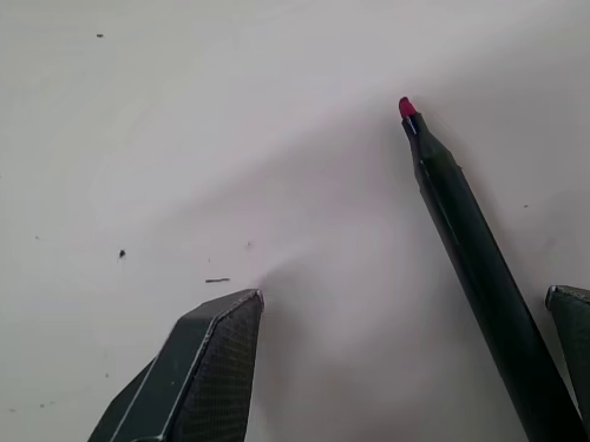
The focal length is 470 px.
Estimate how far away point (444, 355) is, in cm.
10.3
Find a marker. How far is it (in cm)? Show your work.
Location: (495, 307)
Endpoints: (487, 345), (535, 322)
Size in pixels = sqrt((535 - 487)**2 + (345 - 322)**2) = 53 px
Actual size ~ 1.0 cm
Distance = focal length * actual size / size in pixels = 470 * 1.0 / 53 = 8.9 cm
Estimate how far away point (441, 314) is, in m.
0.10
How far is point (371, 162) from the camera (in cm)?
10.9
